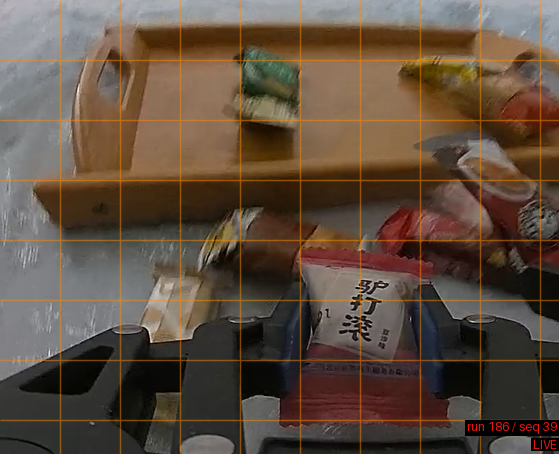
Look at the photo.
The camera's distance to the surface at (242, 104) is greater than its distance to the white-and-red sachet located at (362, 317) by 17.3 cm.
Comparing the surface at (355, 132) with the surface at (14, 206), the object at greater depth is the surface at (355, 132).
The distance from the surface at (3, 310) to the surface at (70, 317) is 3.2 cm.
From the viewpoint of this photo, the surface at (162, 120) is 32.2 cm away.
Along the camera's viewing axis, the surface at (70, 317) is 19.6 cm out.
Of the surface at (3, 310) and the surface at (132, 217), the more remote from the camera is the surface at (132, 217).
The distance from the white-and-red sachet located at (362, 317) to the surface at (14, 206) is 19.9 cm.
